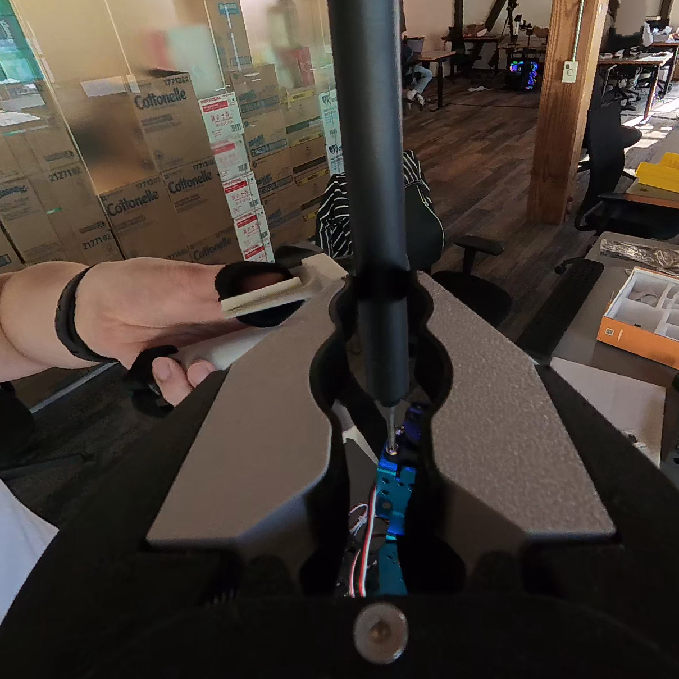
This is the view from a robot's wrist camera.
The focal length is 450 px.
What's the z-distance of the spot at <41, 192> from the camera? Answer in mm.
~2170 mm
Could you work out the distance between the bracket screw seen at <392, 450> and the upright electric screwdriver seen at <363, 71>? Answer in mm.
~159 mm
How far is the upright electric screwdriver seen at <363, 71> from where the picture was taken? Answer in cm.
~10.0 cm
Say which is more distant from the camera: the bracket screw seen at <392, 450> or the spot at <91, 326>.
the spot at <91, 326>
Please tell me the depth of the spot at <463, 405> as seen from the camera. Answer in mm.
~84 mm
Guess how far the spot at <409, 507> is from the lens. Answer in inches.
~8.3 in
